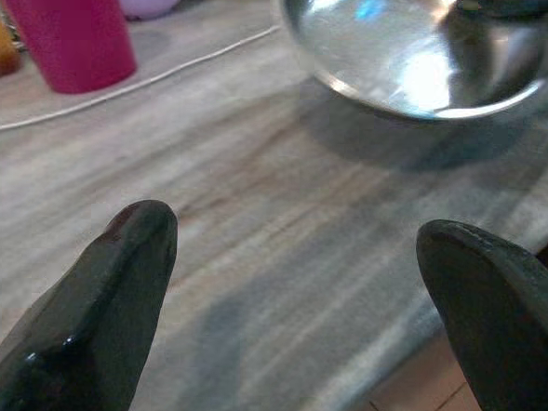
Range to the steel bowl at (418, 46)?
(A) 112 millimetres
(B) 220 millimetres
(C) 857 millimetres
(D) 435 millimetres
B
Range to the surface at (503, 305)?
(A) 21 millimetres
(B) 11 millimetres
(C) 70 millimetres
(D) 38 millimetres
C
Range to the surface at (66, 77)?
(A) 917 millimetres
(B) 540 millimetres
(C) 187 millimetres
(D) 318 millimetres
D
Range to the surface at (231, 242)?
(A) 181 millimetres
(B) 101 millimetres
A
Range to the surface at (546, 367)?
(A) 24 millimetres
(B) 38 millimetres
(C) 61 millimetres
C
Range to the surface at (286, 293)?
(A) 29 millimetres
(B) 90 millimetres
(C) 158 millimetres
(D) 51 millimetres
C
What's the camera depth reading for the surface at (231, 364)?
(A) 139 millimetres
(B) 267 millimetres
A
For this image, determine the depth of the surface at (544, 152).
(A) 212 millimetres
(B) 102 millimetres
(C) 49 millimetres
A
